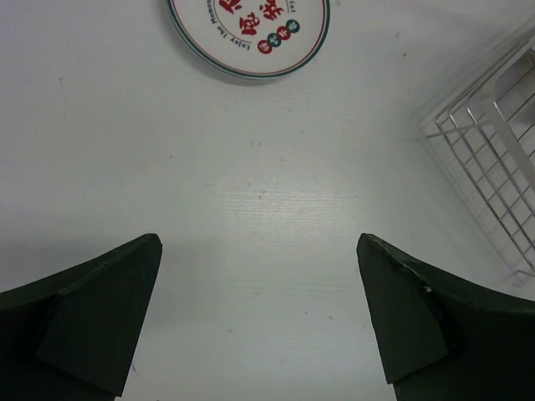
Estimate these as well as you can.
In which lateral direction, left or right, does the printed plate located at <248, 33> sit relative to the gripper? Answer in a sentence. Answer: Aligning the TCP with the printed plate located at <248, 33> requires a shift to the left.
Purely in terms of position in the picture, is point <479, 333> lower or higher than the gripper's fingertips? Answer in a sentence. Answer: Point <479, 333> is lower in the picture.
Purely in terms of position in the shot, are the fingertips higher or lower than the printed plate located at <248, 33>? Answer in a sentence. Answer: The fingertips are lower in the shot.
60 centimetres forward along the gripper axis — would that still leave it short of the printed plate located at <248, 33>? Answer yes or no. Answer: No.
